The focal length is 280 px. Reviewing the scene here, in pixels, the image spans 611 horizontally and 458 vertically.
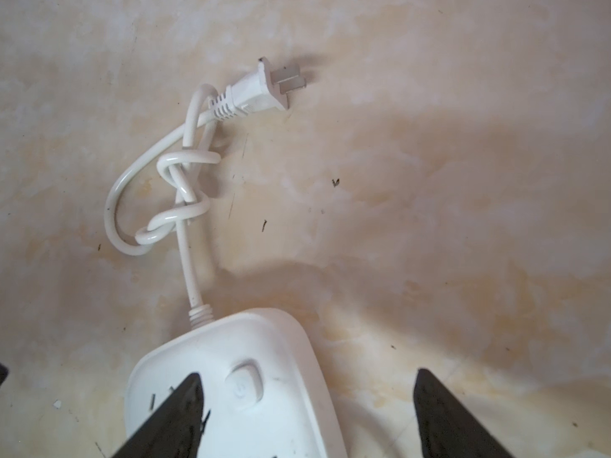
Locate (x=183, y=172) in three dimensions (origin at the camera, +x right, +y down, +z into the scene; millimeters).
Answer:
(-68, -30, 157)

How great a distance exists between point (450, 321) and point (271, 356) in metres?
0.083

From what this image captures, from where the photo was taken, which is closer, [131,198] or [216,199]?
[216,199]

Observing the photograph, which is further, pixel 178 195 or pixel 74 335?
pixel 74 335

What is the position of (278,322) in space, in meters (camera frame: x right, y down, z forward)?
(-0.012, 0.040, 0.127)

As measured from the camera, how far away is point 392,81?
15.7 cm

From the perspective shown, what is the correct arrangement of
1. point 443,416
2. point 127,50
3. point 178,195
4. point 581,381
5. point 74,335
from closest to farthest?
point 443,416
point 581,381
point 178,195
point 74,335
point 127,50

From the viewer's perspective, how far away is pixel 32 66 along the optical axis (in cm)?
26.0

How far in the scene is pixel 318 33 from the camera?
0.574ft

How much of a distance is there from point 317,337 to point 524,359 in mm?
91

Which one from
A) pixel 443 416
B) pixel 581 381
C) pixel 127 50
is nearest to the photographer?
pixel 443 416

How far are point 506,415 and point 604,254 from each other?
0.076 metres

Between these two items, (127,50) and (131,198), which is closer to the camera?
(131,198)

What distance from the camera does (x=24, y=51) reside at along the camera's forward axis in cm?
26.7

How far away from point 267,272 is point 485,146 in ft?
0.417

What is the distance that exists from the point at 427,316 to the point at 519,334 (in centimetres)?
3.7

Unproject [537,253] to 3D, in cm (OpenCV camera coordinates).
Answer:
(10.3, 1.0, 12.5)

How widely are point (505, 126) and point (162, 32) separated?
9.48 inches

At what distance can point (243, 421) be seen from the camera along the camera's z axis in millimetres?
121

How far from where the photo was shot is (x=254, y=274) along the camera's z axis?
163mm

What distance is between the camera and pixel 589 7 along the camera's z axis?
0.440 ft

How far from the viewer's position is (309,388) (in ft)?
0.380

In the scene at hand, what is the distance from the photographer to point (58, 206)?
0.221 meters
